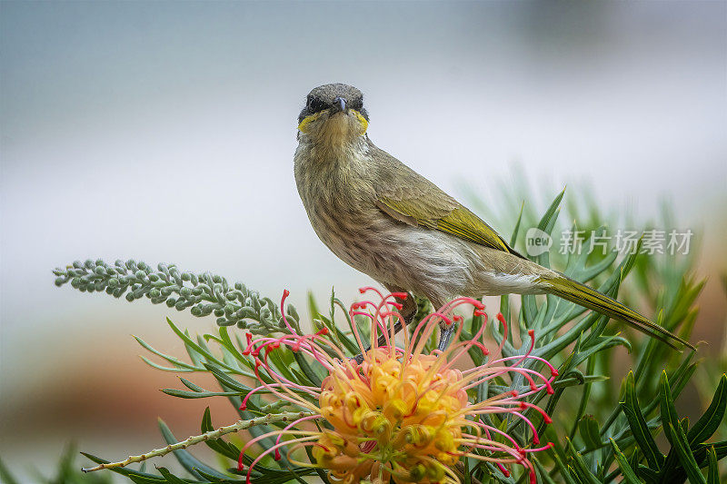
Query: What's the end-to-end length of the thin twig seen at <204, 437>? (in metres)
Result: 0.063 m
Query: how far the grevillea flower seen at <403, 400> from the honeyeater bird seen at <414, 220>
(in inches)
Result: 5.4 in
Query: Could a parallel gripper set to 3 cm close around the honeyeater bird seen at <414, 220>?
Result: no
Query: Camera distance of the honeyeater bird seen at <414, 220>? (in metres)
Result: 0.387 m
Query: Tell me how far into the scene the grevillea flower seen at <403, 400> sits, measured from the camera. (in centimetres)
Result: 26.1 cm
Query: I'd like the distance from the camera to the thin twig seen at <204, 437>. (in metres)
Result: 0.253 m
